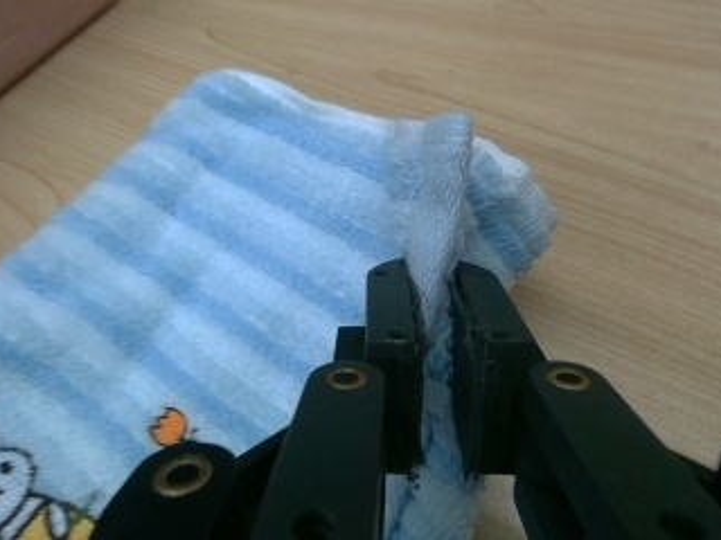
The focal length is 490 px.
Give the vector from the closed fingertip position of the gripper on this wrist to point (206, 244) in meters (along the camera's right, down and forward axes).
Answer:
(-0.058, -0.014, 0.029)

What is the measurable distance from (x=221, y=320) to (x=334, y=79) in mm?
121

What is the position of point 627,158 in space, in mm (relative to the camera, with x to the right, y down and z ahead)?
(85, -35, 150)

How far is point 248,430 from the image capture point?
0.095 metres

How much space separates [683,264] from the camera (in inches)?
5.09

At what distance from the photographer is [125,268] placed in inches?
5.52

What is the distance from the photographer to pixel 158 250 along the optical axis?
0.468 feet

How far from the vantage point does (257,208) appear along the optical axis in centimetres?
14.4

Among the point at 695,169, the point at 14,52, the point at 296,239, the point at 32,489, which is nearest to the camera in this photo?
the point at 32,489

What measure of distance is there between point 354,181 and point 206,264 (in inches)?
1.83

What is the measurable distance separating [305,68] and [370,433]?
176mm

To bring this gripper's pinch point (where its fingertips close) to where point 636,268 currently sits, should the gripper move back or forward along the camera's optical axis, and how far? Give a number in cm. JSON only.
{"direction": "forward", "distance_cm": 1.9}

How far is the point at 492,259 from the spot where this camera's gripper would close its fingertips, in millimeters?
19

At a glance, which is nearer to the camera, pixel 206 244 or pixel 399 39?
pixel 206 244

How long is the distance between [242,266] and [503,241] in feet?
0.216

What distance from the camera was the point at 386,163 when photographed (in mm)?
130

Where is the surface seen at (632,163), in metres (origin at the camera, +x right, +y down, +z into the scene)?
(0.085, -0.034, 0.149)

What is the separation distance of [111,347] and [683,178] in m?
0.162

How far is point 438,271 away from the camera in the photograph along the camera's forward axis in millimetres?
97

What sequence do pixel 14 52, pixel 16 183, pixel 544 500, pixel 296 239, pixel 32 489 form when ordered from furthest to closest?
pixel 14 52
pixel 16 183
pixel 296 239
pixel 32 489
pixel 544 500

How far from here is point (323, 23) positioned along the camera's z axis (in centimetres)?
21.4

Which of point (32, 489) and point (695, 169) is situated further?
point (695, 169)

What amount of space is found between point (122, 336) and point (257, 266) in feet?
0.111

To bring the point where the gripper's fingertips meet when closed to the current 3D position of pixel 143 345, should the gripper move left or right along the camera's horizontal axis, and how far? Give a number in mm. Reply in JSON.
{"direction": "left", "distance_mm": 62}

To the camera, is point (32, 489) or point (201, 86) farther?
point (201, 86)

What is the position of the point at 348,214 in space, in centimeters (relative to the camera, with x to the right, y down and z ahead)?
(-0.3, -1.4, 12.5)

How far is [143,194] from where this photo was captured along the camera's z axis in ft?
0.495
